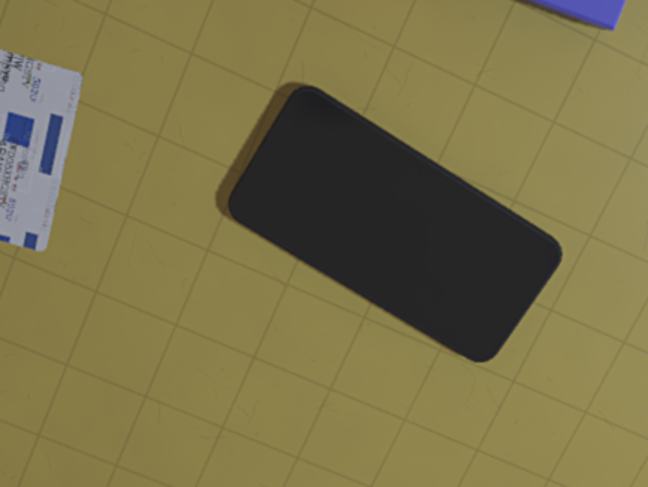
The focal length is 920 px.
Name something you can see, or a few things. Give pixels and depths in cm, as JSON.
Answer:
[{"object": "phone", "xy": [392, 225], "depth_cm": 42.7}, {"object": "card", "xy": [5, 146], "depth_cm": 43.2}]

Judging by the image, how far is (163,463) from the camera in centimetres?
46.8

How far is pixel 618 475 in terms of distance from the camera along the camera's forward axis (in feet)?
1.52

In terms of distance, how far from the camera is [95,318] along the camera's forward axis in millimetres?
451

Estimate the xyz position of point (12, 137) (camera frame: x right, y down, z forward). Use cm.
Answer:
(-14.1, -4.8, 43.1)

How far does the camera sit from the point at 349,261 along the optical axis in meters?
0.43

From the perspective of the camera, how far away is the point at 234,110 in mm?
425

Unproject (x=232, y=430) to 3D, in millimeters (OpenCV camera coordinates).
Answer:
(-45, 93, 463)

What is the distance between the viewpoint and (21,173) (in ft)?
1.43

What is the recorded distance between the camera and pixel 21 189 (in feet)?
1.43

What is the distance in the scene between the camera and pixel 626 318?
0.44 meters
